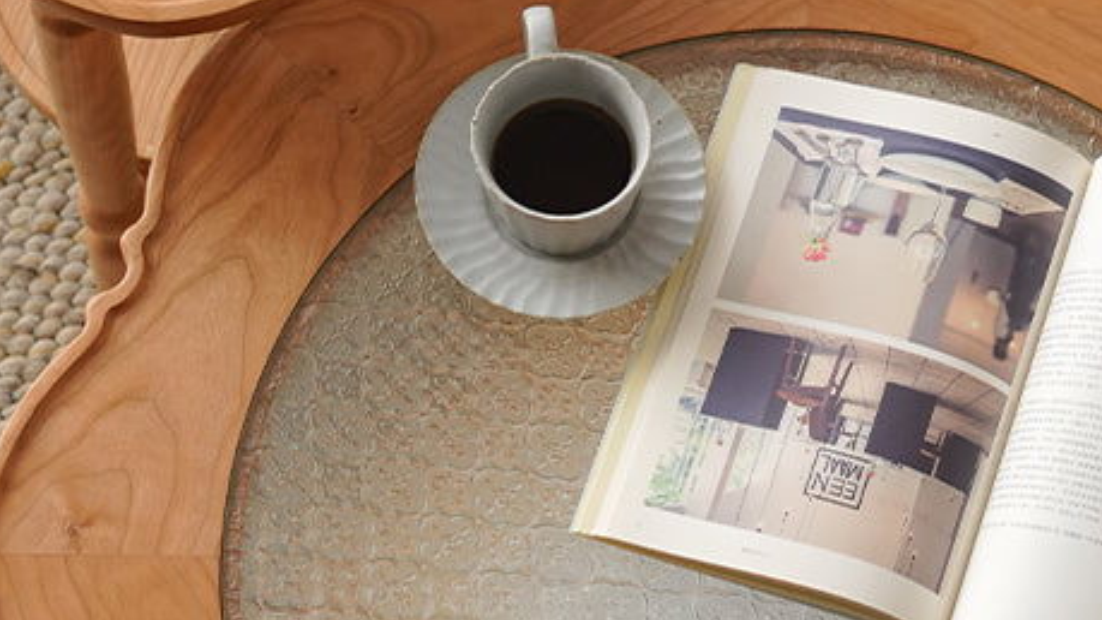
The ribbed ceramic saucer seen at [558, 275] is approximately 0.4 feet in width.
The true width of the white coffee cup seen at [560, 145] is 0.3 feet.
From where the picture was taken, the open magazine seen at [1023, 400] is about 4.5 feet away.
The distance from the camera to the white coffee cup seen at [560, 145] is 4.5 feet.
